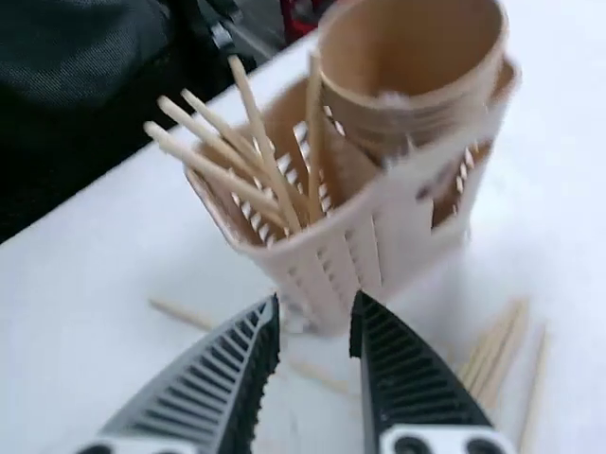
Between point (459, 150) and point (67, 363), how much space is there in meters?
0.332

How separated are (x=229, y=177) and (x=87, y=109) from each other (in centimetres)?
49.3

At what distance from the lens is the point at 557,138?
0.342 metres

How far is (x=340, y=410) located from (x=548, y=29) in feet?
1.266

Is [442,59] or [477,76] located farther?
[442,59]

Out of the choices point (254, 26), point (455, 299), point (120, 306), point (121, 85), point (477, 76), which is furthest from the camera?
point (254, 26)

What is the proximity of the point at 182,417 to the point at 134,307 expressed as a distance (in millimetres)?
294

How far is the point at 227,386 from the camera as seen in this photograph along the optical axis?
0.092m

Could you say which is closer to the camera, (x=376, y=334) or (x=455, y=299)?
(x=376, y=334)

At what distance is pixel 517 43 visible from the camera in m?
0.398

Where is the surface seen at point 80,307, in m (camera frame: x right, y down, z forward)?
(-0.190, 0.069, 0.364)

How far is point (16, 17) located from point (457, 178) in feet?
1.669

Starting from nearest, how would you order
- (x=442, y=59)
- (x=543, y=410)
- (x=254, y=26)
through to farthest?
(x=442, y=59) < (x=543, y=410) < (x=254, y=26)

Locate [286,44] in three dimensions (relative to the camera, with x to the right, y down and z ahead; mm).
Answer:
(-61, -637, 1501)

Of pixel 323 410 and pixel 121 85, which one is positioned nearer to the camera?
pixel 323 410

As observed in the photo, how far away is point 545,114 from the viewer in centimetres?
35.5

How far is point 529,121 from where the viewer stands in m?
0.355

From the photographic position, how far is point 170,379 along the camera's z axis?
3.65 inches

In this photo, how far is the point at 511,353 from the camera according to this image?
0.904 ft

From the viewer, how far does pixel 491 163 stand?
1.128ft

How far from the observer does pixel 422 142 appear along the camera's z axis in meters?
0.175

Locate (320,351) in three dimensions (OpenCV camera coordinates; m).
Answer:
(0.012, 0.088, 0.302)

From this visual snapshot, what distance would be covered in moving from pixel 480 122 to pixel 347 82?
0.223 ft
